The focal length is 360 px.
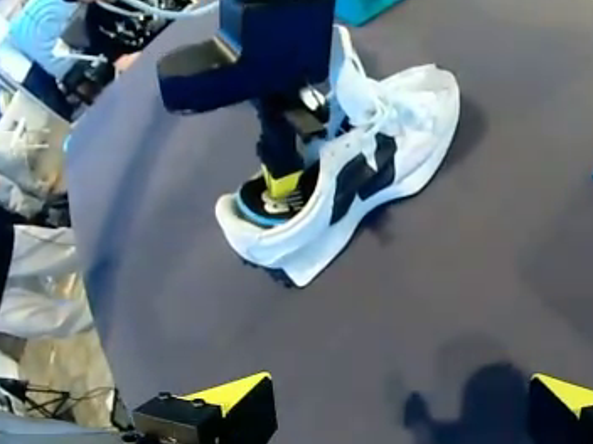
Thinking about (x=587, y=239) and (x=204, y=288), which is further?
(x=204, y=288)

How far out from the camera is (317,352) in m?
0.341

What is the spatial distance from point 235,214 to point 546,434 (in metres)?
0.279

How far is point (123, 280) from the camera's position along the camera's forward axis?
519 mm

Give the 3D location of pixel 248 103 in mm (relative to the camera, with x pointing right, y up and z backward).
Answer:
(-82, 181, -528)

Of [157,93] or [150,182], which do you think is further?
[157,93]

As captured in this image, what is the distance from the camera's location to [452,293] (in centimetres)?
30.2

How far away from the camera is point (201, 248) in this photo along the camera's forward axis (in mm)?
459

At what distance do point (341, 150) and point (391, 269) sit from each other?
12.9 centimetres

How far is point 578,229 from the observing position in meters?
0.263

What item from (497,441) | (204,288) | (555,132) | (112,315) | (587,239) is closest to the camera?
(497,441)

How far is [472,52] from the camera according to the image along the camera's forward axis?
39.4 cm

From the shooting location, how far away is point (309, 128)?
21.7 cm

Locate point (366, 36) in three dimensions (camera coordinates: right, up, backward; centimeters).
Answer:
(8.8, 28.6, -48.3)

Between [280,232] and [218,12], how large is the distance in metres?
0.696

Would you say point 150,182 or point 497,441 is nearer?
point 497,441

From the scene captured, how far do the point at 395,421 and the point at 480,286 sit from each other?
0.502 feet

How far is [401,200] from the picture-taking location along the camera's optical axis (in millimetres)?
359

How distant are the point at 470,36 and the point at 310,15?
0.340 meters

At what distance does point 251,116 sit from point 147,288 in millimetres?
288

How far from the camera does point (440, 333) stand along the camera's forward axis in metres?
0.293

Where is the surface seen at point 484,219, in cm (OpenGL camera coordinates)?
(18.2, 0.5, -31.2)

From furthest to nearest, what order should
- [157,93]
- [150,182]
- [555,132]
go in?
[157,93]
[150,182]
[555,132]
